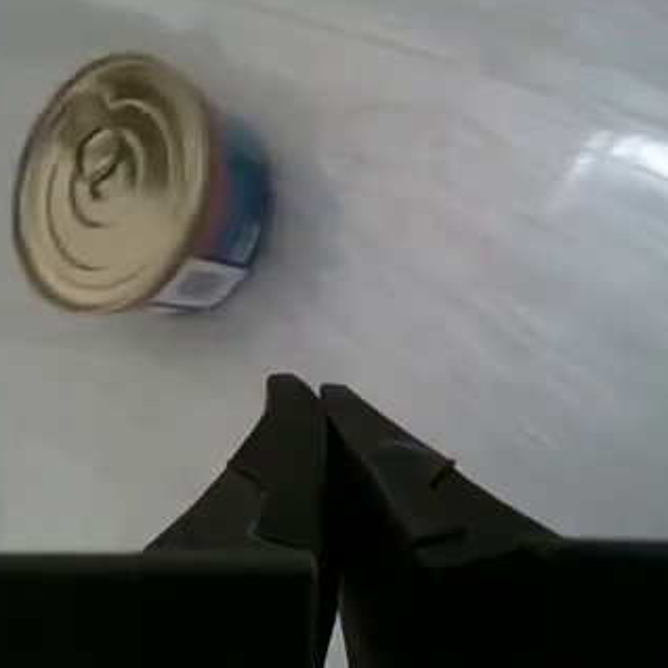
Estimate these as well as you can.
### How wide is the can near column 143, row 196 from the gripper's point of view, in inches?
The can near column 143, row 196: about 3.6 in.

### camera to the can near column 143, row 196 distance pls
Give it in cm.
Around 21.5 cm.

